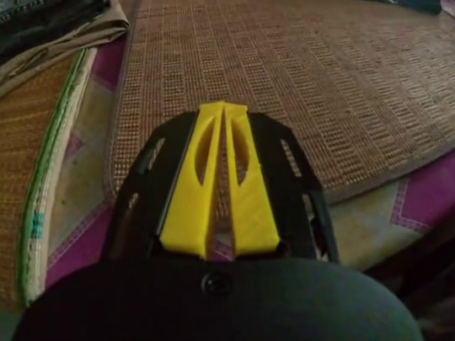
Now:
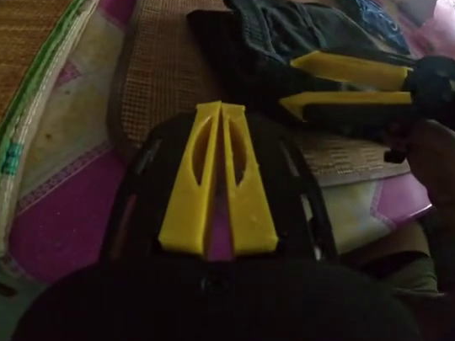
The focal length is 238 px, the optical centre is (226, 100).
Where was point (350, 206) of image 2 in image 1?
[364, 220]
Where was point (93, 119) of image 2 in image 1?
[95, 182]
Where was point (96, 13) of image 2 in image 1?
[90, 82]
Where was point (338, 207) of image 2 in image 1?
[351, 222]
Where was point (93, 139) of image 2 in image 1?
[97, 199]
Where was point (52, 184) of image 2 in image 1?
[71, 241]
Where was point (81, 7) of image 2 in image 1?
[74, 82]
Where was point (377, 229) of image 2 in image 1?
[403, 237]
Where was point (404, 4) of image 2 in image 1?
out of view
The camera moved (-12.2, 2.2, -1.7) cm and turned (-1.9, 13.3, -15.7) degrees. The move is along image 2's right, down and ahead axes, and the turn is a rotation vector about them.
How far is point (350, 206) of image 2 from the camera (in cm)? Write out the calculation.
In image 1: (364, 220)
Lens distortion: too large to triangulate
Estimated depth ~ 32.3 cm
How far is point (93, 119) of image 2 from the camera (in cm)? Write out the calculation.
In image 1: (95, 182)
Lens distortion: too large to triangulate
Estimated depth ~ 28.7 cm
